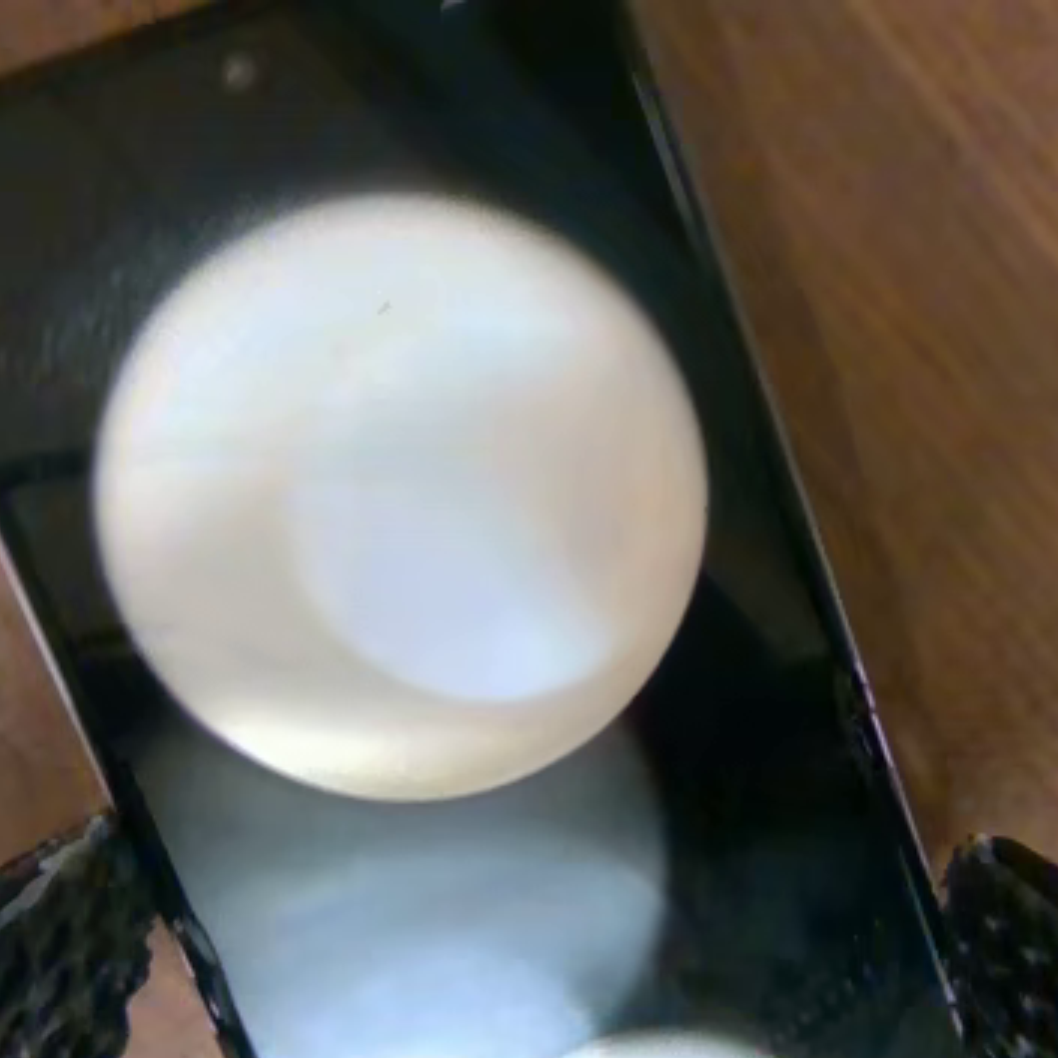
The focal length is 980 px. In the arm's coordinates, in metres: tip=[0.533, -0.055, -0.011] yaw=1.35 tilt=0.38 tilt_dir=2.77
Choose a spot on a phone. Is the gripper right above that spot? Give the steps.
Phone: pixel (666, 900)
Spot straight below the gripper: (555, 885)
Offset right in the picture ~ 0.010 m
Offset up in the picture ~ 0.000 m
Picture right, in the arm's axes = (cos(yaw), sin(yaw)) = (cos(1.35), sin(1.35)) = (0.219, 0.976)
Picture up, in the arm's axes = (-sin(yaw), cos(yaw)) = (-0.976, 0.219)
Move = offset right * picture right + offset up * picture up = 0.010 * (0.219, 0.976) + 0.000 * (-0.976, 0.219) = (0.002, 0.010) m
Goal = tip + move = (0.533, -0.055) + (0.002, 0.010) = (0.535, -0.045) m
Length of the move = sqrt(0.002**2 + 0.010**2) = 0.010 m
Lined up (within 0.02 m)? 0.010 < 0.02, so yes
